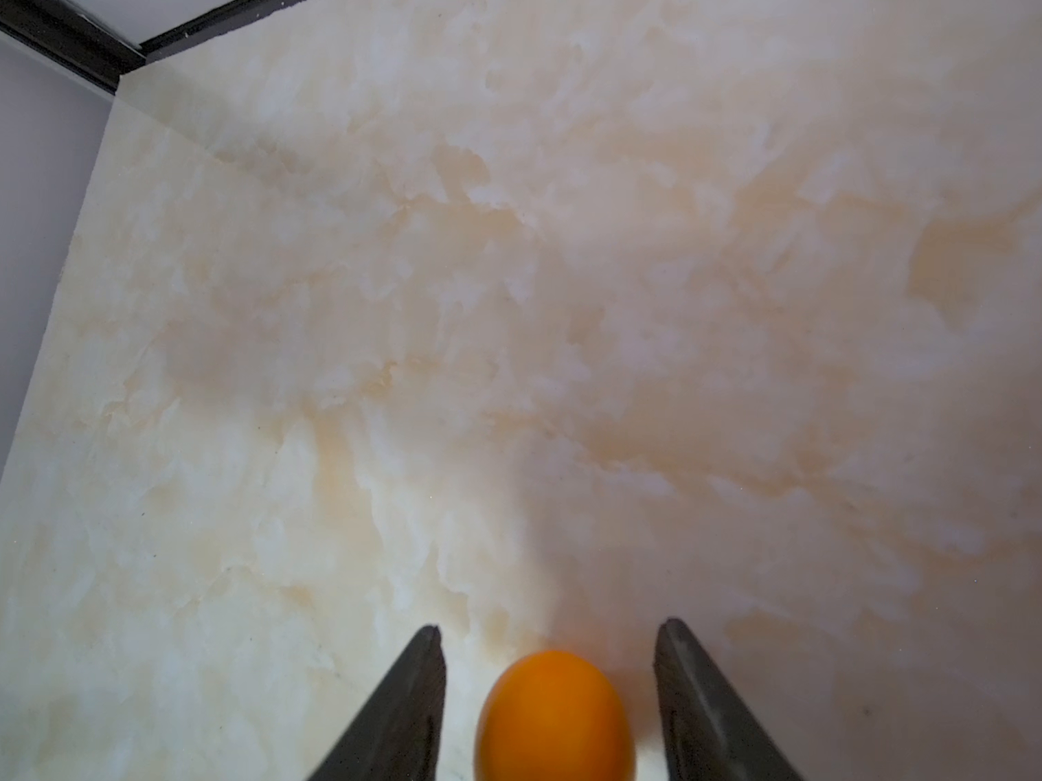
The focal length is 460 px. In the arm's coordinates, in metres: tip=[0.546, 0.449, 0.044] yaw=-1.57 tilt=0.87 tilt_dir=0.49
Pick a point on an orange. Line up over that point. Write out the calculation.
Orange: at (556, 751)
Going straight down, the gripper lands at: (550, 645)
Gap right in the picture ≈ 0.004 m
Gap up in the picture ≈ -0.014 m
Picture right, in the arm's axes = (cos(yaw), sin(yaw)) = (cos(-1.57), sin(-1.57)) = (0.001, -1.000)
Picture up, in the arm's axes = (-sin(yaw), cos(yaw)) = (1.000, 0.001)
Move = gap right × picture right + gap up × picture up = 0.004 × (0.001, -1.000) + (-0.014) × (1.000, 0.001) = (-0.014, -0.004) m
Goal = tip + move = (0.546, 0.449) + (-0.014, -0.004) = (0.532, 0.445) m
Length of the move = √((-0.014)² + (-0.004)²) = 0.015 m
Lined up before moving (within 0.02 m)? 0.015 < 0.02, so yes
